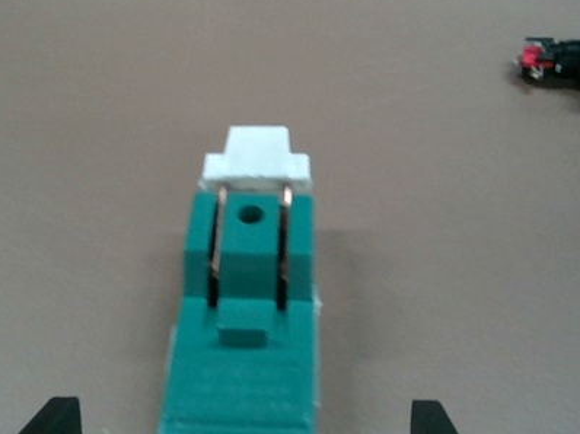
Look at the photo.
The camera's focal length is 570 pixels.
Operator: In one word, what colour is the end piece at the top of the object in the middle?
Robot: White
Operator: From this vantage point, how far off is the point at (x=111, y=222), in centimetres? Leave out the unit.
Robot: 24.8
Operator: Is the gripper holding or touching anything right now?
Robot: No, the gripper's fingers are apart and don't appear to be holding or touching anything.
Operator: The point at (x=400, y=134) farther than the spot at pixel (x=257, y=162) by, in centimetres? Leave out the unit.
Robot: 9.8
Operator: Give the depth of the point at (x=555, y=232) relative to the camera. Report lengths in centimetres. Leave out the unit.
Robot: 25.0
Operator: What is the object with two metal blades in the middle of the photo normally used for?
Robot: Switching an electrical circuit on or off
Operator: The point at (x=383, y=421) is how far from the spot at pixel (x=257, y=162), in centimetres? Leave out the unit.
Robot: 9.7
